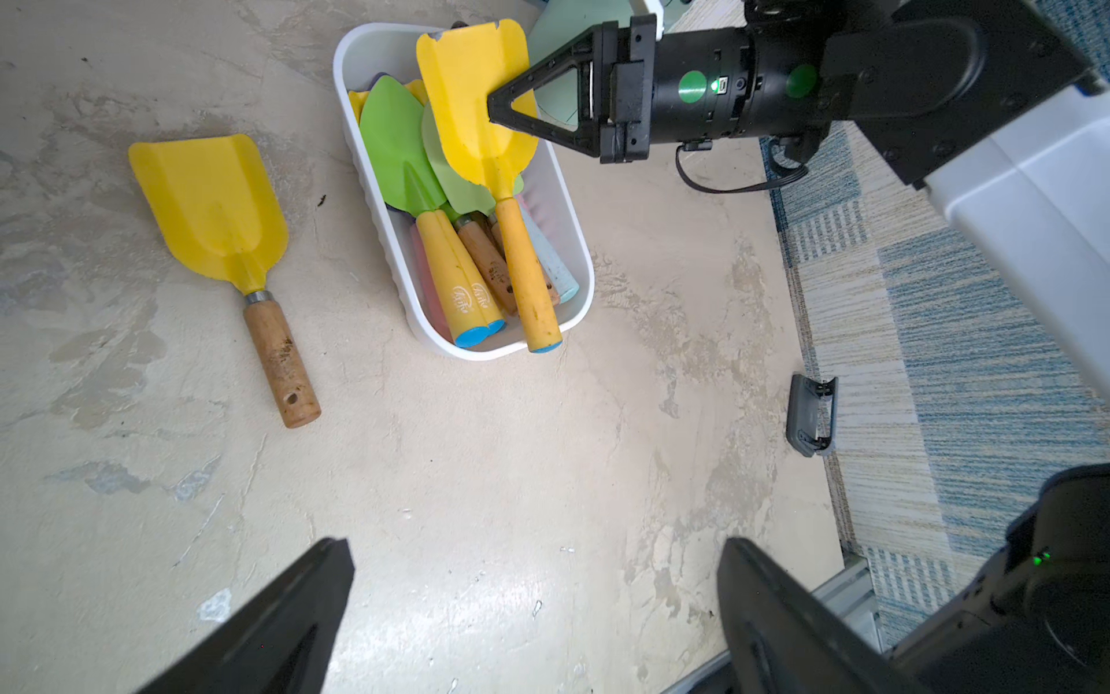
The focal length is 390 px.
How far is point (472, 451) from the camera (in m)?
0.325
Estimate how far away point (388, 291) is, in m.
0.316
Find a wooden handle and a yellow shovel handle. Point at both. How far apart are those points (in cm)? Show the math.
Wooden handle: pixel (295, 396), depth ≈ 24.5 cm
Yellow shovel handle: pixel (526, 273), depth ≈ 25.9 cm
Difference in the image plane ≈ 16.4 cm
Depth difference = 25.9 - 24.5 = 1.4 cm
Straight-line distance = √(difference in the image plane² + depth difference²) = √(16.4² + 1.4²) = 16.5 cm
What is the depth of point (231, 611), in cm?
23.4
